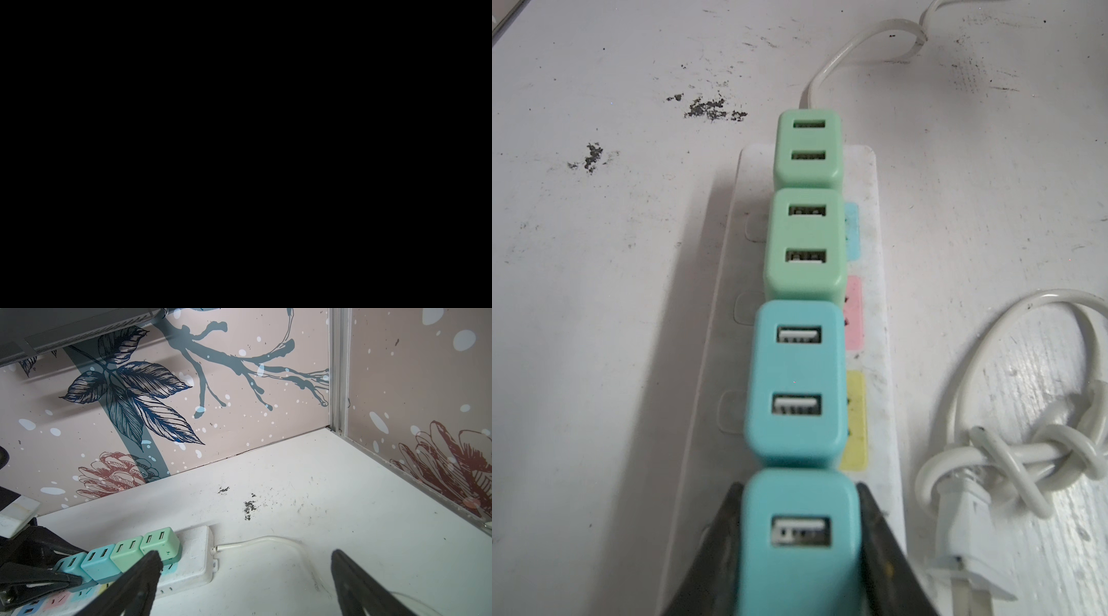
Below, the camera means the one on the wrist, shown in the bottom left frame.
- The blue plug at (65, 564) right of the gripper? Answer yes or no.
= No.
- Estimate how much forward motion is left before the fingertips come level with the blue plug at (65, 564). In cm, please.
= 9.4
